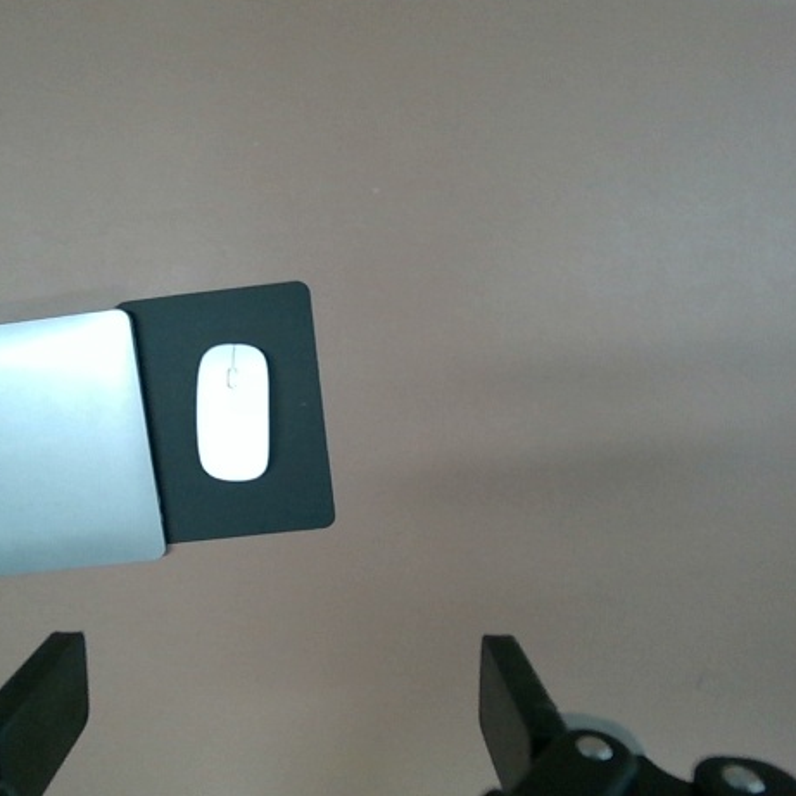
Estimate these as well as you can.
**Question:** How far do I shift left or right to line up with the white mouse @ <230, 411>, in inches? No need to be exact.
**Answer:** left: 3

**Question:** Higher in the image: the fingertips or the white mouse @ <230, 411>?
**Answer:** the white mouse @ <230, 411>

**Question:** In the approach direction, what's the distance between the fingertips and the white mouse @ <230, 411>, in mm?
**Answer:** 382

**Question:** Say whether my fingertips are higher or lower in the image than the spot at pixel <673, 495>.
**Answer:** lower

